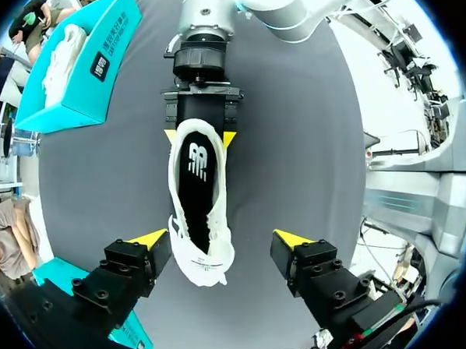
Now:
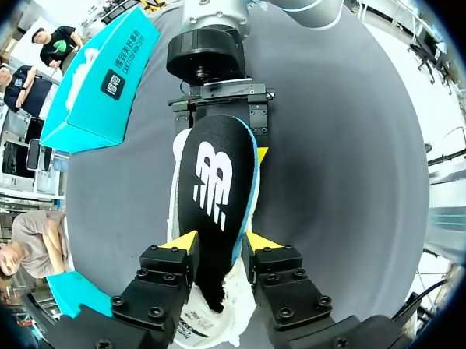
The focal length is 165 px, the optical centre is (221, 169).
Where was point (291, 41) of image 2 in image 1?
[262, 44]
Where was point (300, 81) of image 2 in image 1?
[264, 81]
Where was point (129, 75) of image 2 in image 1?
[113, 57]
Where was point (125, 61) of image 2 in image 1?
[111, 43]
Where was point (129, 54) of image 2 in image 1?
[115, 37]
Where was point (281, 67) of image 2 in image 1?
[250, 67]
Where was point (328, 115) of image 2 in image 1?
[282, 111]
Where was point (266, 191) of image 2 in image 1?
[231, 163]
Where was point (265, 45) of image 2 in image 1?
[240, 45]
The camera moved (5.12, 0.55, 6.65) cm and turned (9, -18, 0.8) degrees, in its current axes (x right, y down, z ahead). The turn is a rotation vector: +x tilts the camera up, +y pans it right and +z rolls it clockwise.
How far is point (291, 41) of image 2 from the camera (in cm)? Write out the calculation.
Same point in image 1: (262, 44)
Lens distortion: too large to triangulate
Depth ≈ 24.0 cm
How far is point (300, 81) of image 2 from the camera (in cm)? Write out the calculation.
Same point in image 1: (264, 81)
Lens distortion: too large to triangulate
Depth ≈ 22.4 cm
